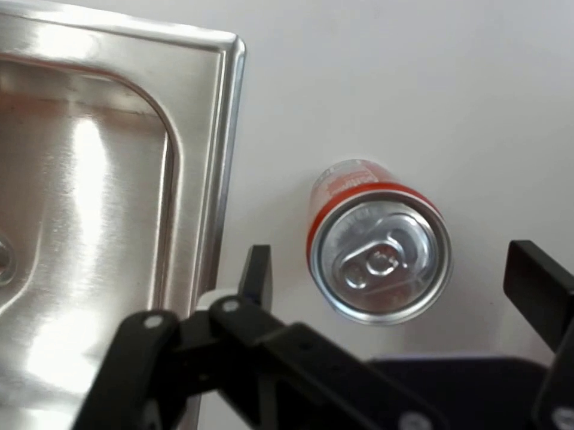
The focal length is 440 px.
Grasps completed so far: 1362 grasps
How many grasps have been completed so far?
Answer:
1362 grasps
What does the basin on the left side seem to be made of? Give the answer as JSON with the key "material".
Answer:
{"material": "metal"}
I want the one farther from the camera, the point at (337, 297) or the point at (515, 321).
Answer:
The point at (515, 321)
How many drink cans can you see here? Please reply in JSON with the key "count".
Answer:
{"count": 1}
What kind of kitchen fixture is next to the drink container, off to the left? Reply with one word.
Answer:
Sink
